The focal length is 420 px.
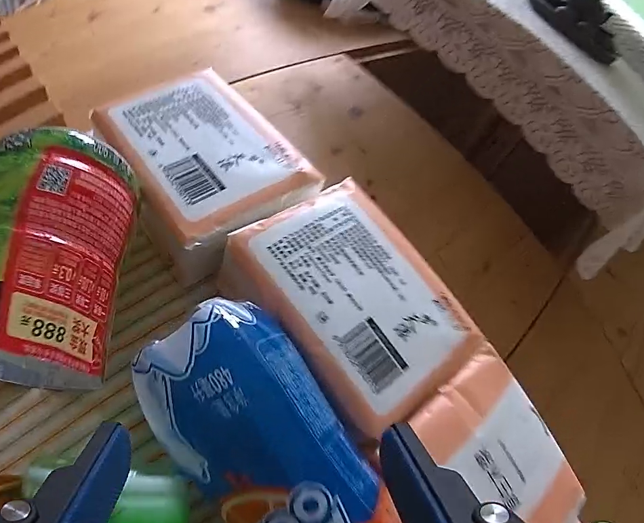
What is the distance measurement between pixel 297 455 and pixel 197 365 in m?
0.04

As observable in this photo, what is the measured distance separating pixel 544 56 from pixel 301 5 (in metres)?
0.71

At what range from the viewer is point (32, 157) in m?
0.13

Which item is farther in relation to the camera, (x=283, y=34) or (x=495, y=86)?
(x=283, y=34)

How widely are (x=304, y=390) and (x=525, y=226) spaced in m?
0.80

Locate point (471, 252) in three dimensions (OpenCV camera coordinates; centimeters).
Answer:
(26.6, -2.2, 71.2)

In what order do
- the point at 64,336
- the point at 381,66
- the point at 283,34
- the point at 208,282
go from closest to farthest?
1. the point at 64,336
2. the point at 208,282
3. the point at 283,34
4. the point at 381,66

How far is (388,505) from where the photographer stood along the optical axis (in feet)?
0.43

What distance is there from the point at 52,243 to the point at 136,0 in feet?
3.61

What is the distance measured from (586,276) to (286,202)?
2.279 ft

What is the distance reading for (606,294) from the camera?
0.80 metres

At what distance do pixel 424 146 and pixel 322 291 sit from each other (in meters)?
0.71

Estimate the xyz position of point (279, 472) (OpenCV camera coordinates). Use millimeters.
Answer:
(-12, 69, 124)

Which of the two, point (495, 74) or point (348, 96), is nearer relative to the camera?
point (495, 74)

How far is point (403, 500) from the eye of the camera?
3.49 inches

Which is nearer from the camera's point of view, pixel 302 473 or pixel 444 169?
pixel 302 473

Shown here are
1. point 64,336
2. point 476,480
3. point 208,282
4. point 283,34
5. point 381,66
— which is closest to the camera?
point 64,336

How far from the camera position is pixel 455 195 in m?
0.77

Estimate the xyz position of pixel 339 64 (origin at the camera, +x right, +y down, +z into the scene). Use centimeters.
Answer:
(5.6, -45.7, 89.7)

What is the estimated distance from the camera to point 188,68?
2.504ft

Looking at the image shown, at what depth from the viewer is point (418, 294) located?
19.6 cm

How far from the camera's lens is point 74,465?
3.00 inches

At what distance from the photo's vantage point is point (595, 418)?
62.7 cm
